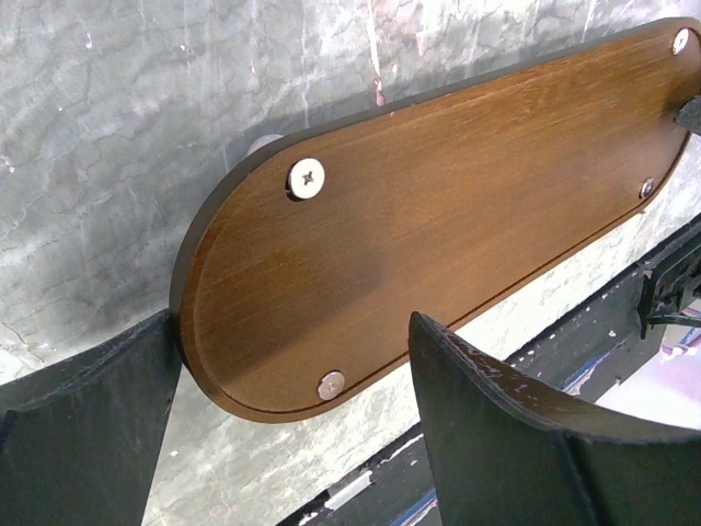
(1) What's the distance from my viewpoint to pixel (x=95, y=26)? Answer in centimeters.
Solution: approximately 12.0 cm
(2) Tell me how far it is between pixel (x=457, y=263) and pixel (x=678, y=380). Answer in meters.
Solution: approximately 0.505 m
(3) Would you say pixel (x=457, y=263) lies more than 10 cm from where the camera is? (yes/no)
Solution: yes
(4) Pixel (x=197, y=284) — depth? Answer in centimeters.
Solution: approximately 12.3 cm
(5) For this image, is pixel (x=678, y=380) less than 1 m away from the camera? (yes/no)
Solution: yes
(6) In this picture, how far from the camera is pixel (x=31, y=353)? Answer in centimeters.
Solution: approximately 13.8 cm
